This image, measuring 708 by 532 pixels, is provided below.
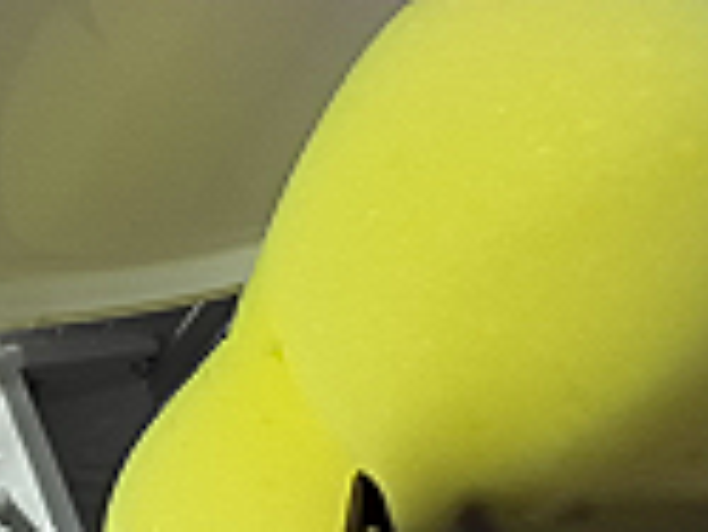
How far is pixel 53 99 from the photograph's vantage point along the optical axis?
0.15 m

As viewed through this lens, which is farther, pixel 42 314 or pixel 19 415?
pixel 19 415

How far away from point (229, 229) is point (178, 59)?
0.08 meters

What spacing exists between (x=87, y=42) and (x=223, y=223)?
0.293 ft

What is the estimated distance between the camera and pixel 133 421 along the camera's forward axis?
873 millimetres

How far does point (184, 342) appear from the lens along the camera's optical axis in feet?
3.21

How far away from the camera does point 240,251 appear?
0.757ft

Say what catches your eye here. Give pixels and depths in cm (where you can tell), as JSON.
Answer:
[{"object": "sponge", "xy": [540, 268]}, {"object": "pale lid", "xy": [65, 138], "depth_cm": 15.6}]

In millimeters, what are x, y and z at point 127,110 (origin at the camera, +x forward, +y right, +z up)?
(161, -76, 52)

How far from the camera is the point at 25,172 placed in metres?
0.16

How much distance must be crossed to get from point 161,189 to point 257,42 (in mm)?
65

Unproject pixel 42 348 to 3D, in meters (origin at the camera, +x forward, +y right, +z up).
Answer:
(0.711, -0.469, -0.124)

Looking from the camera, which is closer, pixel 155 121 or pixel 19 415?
pixel 155 121

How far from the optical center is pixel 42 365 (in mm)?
702

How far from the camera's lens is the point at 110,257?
193 millimetres

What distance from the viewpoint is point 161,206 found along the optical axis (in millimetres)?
192

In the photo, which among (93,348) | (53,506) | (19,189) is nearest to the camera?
(19,189)

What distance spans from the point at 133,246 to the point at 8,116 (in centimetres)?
6.6
